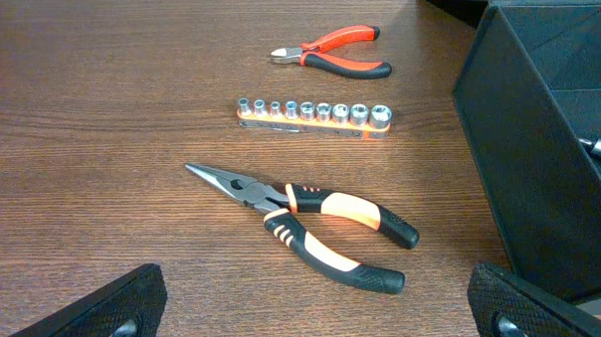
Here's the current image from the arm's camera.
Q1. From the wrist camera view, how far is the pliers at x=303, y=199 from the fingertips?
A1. Approx. 11.6 cm

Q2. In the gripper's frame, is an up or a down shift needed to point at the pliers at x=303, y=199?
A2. Down

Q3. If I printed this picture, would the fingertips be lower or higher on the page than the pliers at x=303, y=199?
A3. Lower

